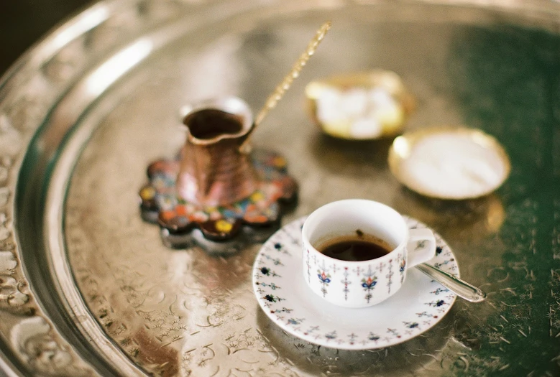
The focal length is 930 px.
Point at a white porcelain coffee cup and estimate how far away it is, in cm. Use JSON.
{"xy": [361, 272], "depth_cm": 54.1}
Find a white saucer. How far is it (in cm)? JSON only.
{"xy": [339, 319], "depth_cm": 55.4}
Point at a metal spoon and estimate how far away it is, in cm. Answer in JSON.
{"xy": [453, 284], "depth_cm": 56.2}
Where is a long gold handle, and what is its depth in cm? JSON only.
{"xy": [287, 81], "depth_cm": 64.1}
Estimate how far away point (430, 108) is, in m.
0.760
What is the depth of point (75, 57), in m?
0.826
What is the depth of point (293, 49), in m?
0.850
